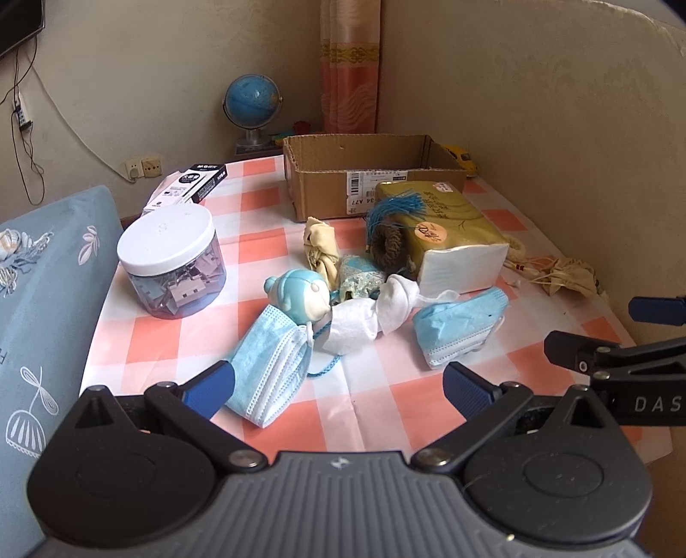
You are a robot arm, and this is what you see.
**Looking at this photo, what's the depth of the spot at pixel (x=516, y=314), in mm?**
284

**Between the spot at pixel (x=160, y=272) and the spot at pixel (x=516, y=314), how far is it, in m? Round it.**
0.33

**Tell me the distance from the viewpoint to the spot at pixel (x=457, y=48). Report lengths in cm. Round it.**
47

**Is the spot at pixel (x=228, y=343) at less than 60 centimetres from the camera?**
Yes

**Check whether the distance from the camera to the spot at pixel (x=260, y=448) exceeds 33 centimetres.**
No

